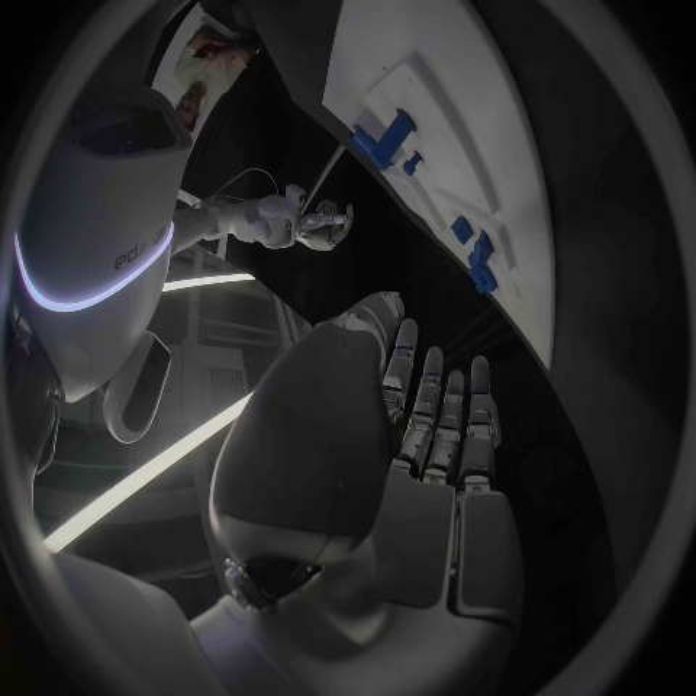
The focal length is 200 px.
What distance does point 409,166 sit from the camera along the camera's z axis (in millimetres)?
158

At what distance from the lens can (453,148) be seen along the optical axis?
0.10m

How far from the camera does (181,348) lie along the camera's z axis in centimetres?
191.4

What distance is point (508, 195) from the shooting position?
0.298 feet

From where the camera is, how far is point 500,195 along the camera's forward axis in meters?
0.10

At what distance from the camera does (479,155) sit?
89 millimetres

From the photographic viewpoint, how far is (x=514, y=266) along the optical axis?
0.487ft

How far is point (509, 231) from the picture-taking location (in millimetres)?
120
